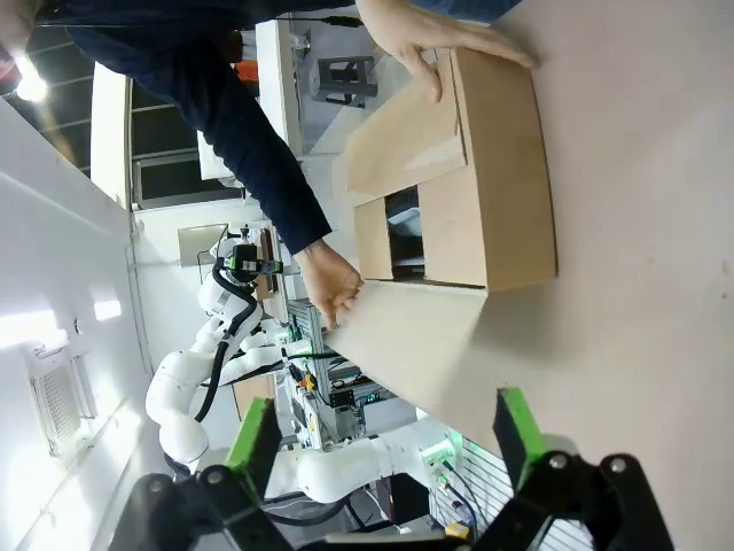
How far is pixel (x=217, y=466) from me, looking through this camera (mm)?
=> 99 millimeters
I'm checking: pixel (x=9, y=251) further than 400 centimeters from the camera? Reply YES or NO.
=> NO
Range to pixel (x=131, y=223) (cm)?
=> 434.1 centimeters
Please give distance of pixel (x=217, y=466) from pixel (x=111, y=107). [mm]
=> 5173 millimeters
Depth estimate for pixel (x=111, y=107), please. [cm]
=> 383.2 centimeters
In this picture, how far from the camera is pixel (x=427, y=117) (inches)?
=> 16.6 inches
